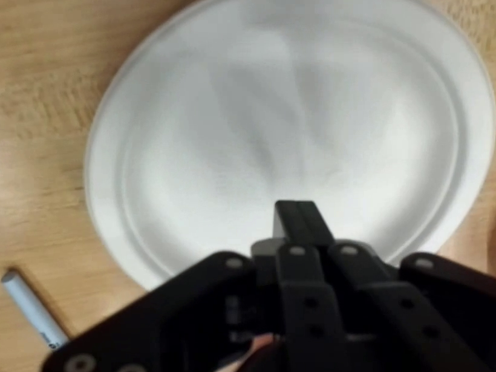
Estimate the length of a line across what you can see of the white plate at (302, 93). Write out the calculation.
Physical span ≈ 15.1 cm
Edge pixels: (88, 144), (493, 100)
Span in the image = sqrt((493 - 88)^2 + (144 - 100)^2) = 407 px
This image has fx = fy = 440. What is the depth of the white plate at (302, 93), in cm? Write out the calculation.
Depth = focal length * physical span / span in the image = 440 * 15.1 / 407 = 16.3 cm
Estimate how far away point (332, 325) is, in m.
0.089
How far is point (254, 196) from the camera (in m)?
0.190
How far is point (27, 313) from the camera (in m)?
0.216
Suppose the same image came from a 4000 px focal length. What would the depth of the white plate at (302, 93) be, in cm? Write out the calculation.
Depth = focal length * physical span / span in the image = 4000 * 15.1 / 407 = 148.4 cm
